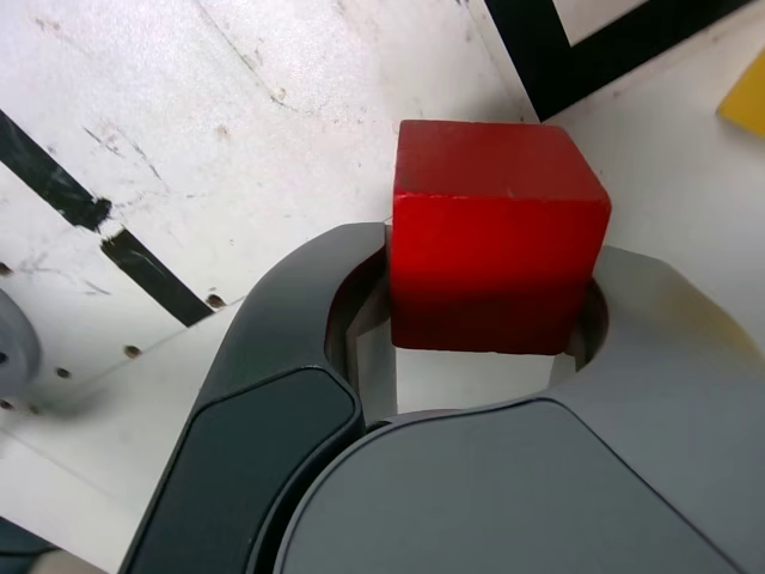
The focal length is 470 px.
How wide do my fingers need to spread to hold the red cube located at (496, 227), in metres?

About 0.039m across.

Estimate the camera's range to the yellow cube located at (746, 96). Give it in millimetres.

That's 152mm.

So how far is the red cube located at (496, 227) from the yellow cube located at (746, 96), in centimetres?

Roughly 13.0cm.

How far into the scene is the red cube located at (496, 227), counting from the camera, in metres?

I'd say 0.086m.

